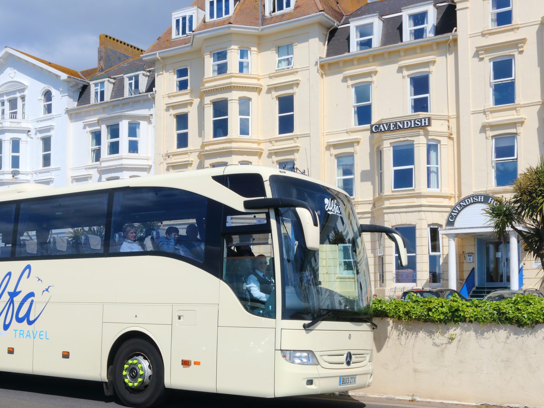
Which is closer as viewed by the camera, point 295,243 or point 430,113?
point 295,243

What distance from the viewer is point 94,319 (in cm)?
1145

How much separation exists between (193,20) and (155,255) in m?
28.9

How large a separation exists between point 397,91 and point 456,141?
355 centimetres

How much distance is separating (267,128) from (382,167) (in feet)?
20.7

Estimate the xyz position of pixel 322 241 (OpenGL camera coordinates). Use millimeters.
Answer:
(703, -522, -10118)

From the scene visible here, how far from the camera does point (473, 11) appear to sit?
2988 centimetres

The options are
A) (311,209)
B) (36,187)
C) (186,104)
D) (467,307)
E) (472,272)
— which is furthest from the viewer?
(186,104)

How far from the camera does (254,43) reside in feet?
115

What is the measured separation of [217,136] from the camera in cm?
3525

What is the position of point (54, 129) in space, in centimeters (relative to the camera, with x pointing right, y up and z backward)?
(-1254, 429, -4135)

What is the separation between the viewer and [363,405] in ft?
37.3

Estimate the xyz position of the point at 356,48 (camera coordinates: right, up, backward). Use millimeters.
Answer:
(3803, 7048, -32936)

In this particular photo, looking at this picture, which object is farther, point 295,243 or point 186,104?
point 186,104

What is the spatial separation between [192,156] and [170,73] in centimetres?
489

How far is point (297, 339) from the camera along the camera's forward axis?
942cm

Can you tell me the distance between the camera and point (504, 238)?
28263 millimetres

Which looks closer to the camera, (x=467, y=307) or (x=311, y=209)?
(x=311, y=209)

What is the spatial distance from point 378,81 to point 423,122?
138 inches

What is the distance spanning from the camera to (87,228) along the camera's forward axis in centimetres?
1174

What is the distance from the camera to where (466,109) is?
2982 centimetres

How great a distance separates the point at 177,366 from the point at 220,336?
91 centimetres

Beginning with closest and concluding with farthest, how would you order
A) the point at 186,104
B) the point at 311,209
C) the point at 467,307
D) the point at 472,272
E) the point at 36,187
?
the point at 311,209
the point at 467,307
the point at 36,187
the point at 472,272
the point at 186,104
